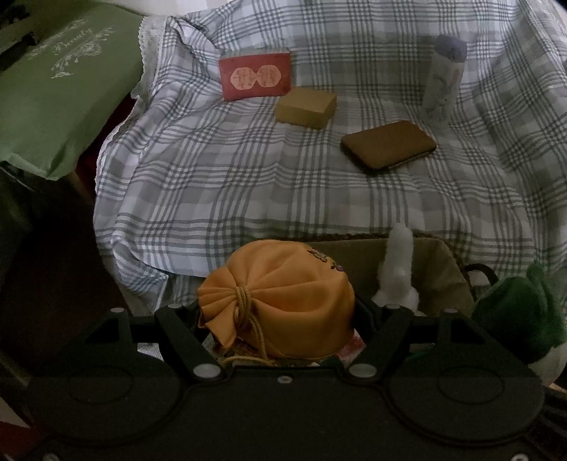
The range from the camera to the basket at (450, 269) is 0.250 m.
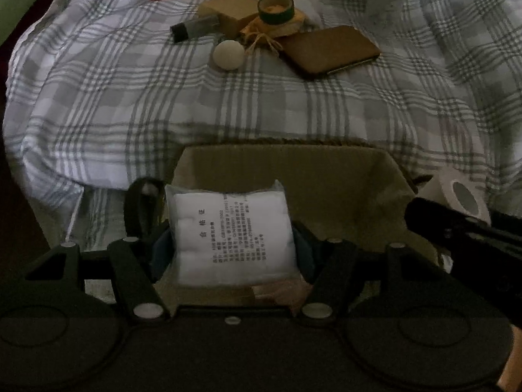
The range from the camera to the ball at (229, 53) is 0.327 m.
